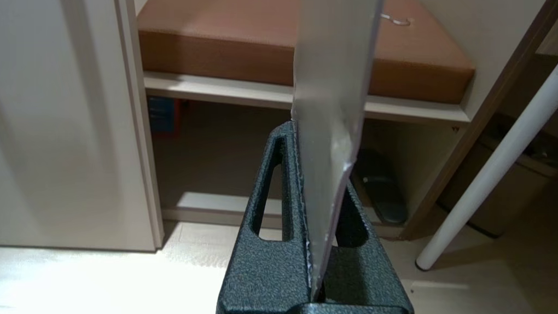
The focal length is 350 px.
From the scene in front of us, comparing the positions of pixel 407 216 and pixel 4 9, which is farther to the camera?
pixel 407 216

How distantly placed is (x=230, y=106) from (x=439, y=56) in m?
0.700

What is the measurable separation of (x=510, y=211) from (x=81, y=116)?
1074 mm

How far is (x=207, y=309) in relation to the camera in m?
0.798

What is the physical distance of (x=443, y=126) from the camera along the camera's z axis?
32.21 inches

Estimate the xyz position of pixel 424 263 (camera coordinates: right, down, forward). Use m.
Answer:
(0.376, 0.278, 0.930)

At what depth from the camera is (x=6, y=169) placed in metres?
0.660

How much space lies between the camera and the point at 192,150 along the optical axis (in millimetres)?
1066

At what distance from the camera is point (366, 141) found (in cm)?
117.9

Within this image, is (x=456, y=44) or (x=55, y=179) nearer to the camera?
(x=55, y=179)

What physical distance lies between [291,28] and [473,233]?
0.812m

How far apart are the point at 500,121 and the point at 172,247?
0.906m

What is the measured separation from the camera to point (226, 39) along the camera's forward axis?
0.667 metres

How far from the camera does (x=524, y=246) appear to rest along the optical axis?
3.472 feet

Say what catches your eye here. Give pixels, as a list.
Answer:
- sign (335,54)

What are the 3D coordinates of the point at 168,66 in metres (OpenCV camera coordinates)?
(-0.225, -0.183, 0.699)

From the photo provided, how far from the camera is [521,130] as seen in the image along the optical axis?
0.638 meters
